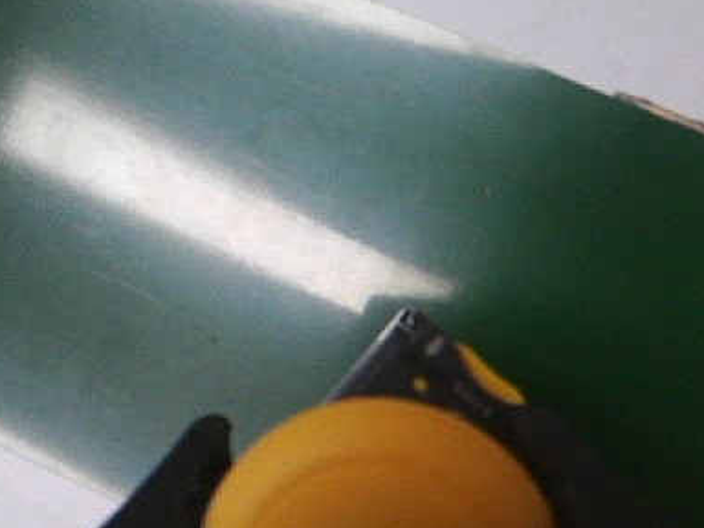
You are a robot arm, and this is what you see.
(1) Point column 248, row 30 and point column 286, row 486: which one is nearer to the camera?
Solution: Point column 286, row 486.
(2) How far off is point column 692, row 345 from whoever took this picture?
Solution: About 22.3 cm.
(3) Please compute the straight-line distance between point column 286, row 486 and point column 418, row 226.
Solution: About 14.8 cm.
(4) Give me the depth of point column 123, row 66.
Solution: About 24.0 cm.
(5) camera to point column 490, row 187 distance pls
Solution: About 22.9 cm.
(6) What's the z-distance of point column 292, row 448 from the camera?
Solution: About 9.0 cm.
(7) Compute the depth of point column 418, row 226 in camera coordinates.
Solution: About 23.1 cm.
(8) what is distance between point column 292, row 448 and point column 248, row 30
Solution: About 16.9 cm.
